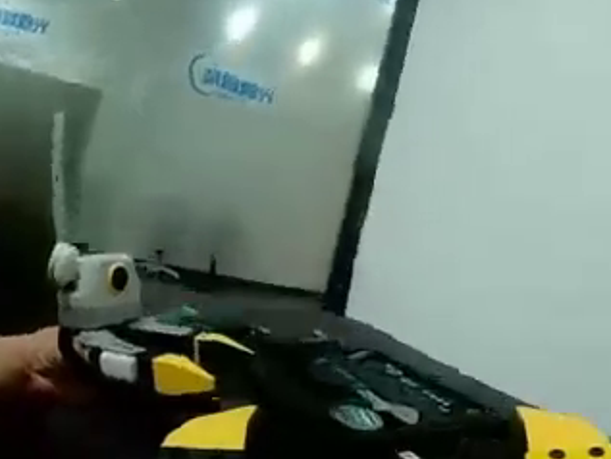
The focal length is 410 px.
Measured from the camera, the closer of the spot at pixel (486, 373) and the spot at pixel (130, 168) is the spot at pixel (486, 373).
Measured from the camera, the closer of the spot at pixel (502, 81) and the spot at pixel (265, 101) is the spot at pixel (502, 81).
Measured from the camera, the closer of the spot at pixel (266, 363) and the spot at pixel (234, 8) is the spot at pixel (266, 363).
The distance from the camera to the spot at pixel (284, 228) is one hundred eight centimetres.
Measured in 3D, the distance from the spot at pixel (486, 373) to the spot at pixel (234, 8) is one hundred four centimetres.
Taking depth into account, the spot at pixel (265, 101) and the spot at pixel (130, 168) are thirty-eight centimetres apart.
